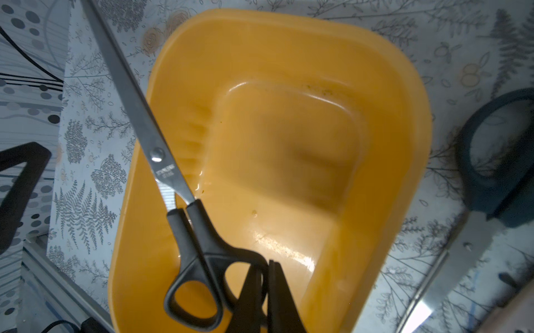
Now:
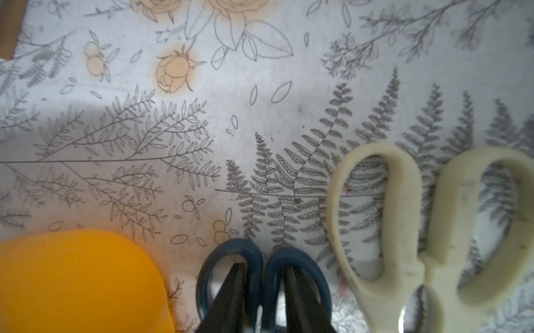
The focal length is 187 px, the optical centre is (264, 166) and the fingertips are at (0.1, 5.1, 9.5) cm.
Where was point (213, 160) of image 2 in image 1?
[482, 10]
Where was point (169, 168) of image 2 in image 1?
[431, 19]
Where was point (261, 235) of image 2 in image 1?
[518, 77]
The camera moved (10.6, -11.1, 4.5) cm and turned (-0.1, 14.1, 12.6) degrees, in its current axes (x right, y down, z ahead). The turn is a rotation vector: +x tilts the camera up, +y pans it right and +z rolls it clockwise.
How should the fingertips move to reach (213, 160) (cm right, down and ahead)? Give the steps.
In image 1: (482, 10)
Lens distortion: small
Without the rotation = (482, 10) rotated by (0.1, -14.1, -12.6) degrees = (368, 7)
Disparity in x = 368 - 213 = 155 px
Pixels from centre = 368 - 264 = 104 px
Depth = (focal length * move right - pixels from centre * move ahead) / disparity = (187 * 10.6 - 104 * 4.5) / 155 = (1982.2 - 468) / 155 = 1514.2 / 155 = 9.8 cm
Right of the camera = (x - centre x) * depth / focal length = (213 - 264) * 9.8 / 187 = -2.7 cm
Down from the camera = (y - centre y) * depth / focal length = (160 - 166) * 9.8 / 187 = -0.3 cm
From the fingertips = (right, down, depth) - fingertips = (-2.7, -0.3, 9.8) - (0.1, 5.1, 9.5) = (-2.8, -5.4, 0.3) cm
Between the fingers? no
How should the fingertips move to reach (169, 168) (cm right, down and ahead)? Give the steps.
In image 1: (431, 19)
Lens distortion: small
Without the rotation = (431, 19) rotated by (0.1, -14.1, -12.6) degrees = (334, 16)
Disparity in x = 334 - 169 = 165 px
Pixels from centre = 334 - 264 = 70 px
Depth = (focal length * move right - pixels from centre * move ahead) / disparity = (187 * 10.6 - 70 * 4.5) / 165 = (1982.2 - 315) / 165 = 1667.2 / 165 = 10.1 cm
Right of the camera = (x - centre x) * depth / focal length = (169 - 264) * 10.1 / 187 = -5.1 cm
Down from the camera = (y - centre y) * depth / focal length = (168 - 166) * 10.1 / 187 = 0.1 cm
From the fingertips = (right, down, depth) - fingertips = (-5.1, 0.1, 10.1) - (0.1, 5.1, 9.5) = (-5.2, -5.0, 0.6) cm
Between the fingers? no
